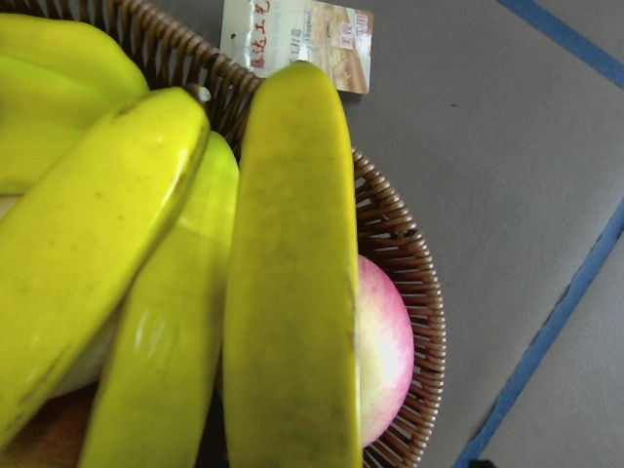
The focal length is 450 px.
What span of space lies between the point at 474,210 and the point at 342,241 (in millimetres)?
144

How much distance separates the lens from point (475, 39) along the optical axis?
0.736ft

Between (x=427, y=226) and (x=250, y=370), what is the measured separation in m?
0.149

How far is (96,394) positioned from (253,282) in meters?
0.071

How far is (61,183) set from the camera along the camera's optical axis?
12.1 centimetres

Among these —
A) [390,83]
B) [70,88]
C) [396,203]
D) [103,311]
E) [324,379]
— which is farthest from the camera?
[390,83]

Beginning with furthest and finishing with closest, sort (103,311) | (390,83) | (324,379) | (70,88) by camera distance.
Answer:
(390,83), (70,88), (103,311), (324,379)

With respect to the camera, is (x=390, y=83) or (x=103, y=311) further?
(x=390, y=83)

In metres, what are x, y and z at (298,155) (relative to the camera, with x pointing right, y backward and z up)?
(-0.004, -0.115, 0.020)

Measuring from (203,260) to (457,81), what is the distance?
16.2cm

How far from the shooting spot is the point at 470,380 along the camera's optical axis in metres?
0.240

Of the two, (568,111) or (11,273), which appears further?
(568,111)

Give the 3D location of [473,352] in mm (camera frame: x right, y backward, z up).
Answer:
(85, -238, -63)

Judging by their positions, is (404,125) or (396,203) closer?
(396,203)

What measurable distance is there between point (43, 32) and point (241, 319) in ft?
0.413

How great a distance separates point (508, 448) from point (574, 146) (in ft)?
0.541

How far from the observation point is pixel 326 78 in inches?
5.34

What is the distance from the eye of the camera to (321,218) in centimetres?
11.0

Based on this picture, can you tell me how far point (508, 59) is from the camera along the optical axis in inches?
8.91

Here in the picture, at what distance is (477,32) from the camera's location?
0.735 feet

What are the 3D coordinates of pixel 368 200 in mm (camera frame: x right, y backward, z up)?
(23, -193, 14)

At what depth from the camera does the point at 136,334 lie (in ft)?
0.420

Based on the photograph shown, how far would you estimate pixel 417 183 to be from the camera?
22.8cm
